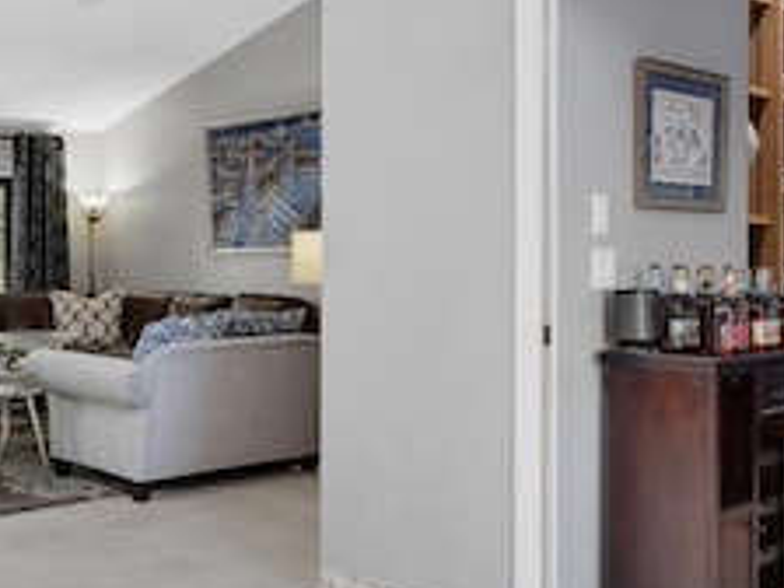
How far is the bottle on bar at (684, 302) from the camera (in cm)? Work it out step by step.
Opposite edges: (685, 265), (681, 352)
Real size ≈ 25.0 cm
Size in the image = √((685 − 681)² + (352 − 265)²) = 87 px
Focal length ≈ 1100 px
Distance from the camera = focal length × real size / size in the image = 1100 × 25.0 / 87 = 316.1 cm
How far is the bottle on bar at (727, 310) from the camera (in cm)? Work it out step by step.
Opposite edges: (727, 266), (731, 355)
Real size ≈ 25.8 cm
Size in the image = √((731 − 727)² + (355 − 266)²) = 89 px
Distance from the camera = focal length × real size / size in the image = 1100 × 25.8 / 89 = 318.9 cm
